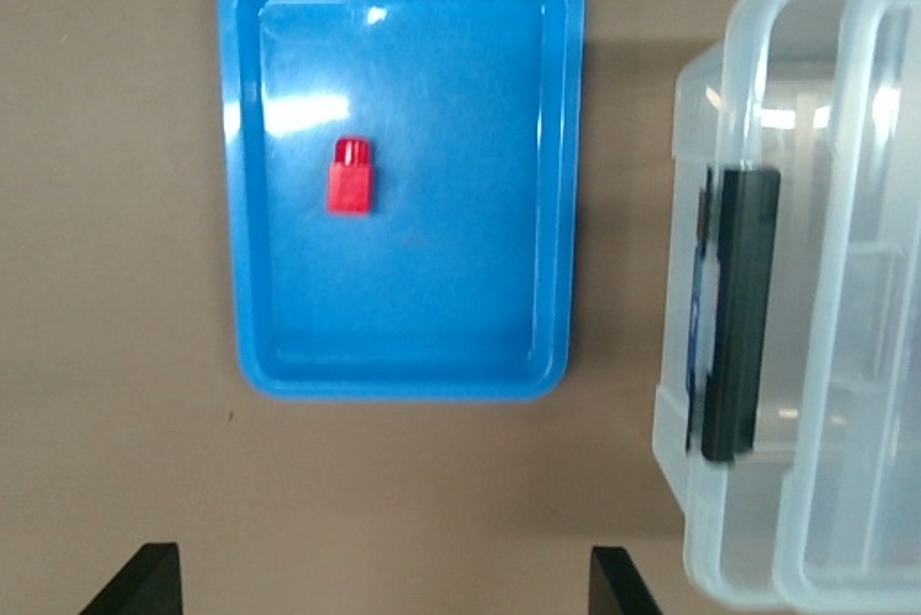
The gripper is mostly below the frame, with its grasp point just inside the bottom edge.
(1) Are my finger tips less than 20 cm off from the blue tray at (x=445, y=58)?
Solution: no
